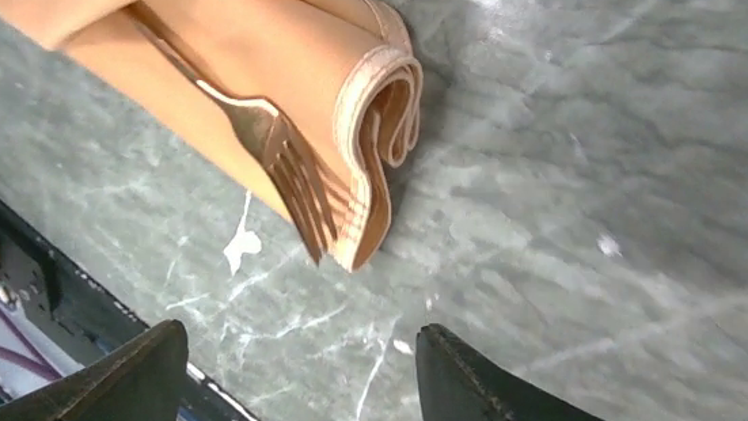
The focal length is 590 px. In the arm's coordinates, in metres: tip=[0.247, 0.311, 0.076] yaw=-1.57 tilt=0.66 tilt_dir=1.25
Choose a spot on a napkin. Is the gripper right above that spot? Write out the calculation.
Napkin: pixel (299, 44)
Going straight down, the gripper lands at: (429, 213)
Offset right in the image ≈ -0.029 m
Offset up in the image ≈ 0.056 m
Image right, in the arm's axes = (cos(yaw), sin(yaw)) = (cos(-1.57), sin(-1.57)) = (0.001, -1.000)
Image up, in the arm's axes = (-sin(yaw), cos(yaw)) = (1.000, 0.001)
Move = offset right × image right + offset up × image up = -0.029 × (0.001, -1.000) + 0.056 × (1.000, 0.001) = (0.056, 0.029) m
Goal = tip + move = (0.247, 0.311) + (0.056, 0.029) = (0.303, 0.340) m
Length of the move = √(0.056² + 0.029²) = 0.063 m
Lined up (within 0.02 m)? 0.063 ≥ 0.02, so no
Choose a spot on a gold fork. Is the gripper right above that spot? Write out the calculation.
Gold fork: pixel (268, 133)
Going straight down, the gripper lands at: (429, 213)
Offset right in the image ≈ -0.055 m
Offset up in the image ≈ 0.018 m
Image right, in the arm's axes = (cos(yaw), sin(yaw)) = (cos(-1.57), sin(-1.57)) = (0.001, -1.000)
Image up, in the arm's axes = (-sin(yaw), cos(yaw)) = (1.000, 0.001)
Move = offset right × image right + offset up × image up = -0.055 × (0.001, -1.000) + 0.018 × (1.000, 0.001) = (0.018, 0.055) m
Goal = tip + move = (0.247, 0.311) + (0.018, 0.055) = (0.265, 0.366) m
Length of the move = √(0.018² + 0.055²) = 0.058 m
Lined up (within 0.02 m)? 0.058 ≥ 0.02, so no
